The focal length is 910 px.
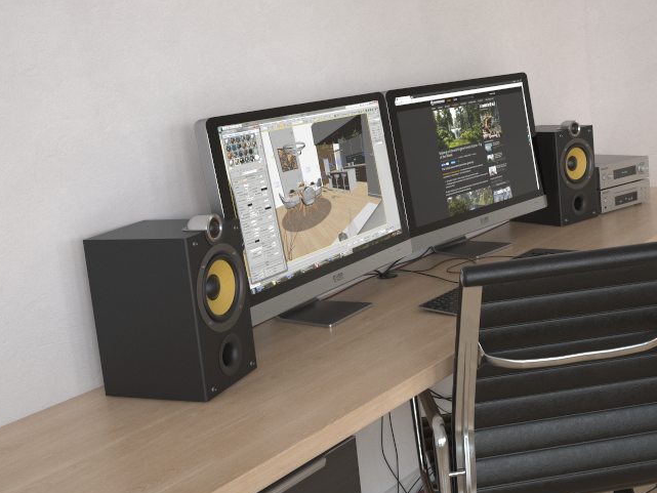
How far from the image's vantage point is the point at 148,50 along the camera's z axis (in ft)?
6.60

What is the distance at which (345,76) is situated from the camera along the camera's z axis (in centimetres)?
252

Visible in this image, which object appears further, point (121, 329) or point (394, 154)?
point (394, 154)

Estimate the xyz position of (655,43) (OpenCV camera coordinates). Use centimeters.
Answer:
(130, -81, 350)

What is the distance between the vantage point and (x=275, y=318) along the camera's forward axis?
2339 mm

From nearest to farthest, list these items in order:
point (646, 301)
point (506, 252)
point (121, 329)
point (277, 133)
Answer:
1. point (646, 301)
2. point (121, 329)
3. point (277, 133)
4. point (506, 252)

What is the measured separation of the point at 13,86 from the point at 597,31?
2.59 metres

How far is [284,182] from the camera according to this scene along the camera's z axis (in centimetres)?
213

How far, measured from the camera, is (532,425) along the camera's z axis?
1.83m

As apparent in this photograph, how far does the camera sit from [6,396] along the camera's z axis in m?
1.81

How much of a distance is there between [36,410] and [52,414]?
0.05 metres

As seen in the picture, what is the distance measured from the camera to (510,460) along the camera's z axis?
1831 millimetres

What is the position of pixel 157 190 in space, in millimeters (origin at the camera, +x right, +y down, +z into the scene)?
(-380, -127, 2055)

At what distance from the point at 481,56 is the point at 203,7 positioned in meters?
1.24

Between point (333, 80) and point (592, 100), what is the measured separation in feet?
5.45

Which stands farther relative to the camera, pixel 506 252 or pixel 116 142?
pixel 506 252

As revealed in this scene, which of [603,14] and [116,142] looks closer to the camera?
[116,142]

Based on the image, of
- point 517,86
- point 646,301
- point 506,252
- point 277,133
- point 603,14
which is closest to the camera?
point 646,301

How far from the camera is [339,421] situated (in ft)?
5.39

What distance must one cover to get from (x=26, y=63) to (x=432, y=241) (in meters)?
1.26

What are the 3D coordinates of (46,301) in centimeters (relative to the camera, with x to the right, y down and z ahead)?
(-56, 11, 187)

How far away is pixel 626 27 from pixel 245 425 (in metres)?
2.62

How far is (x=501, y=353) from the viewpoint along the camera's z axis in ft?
5.77
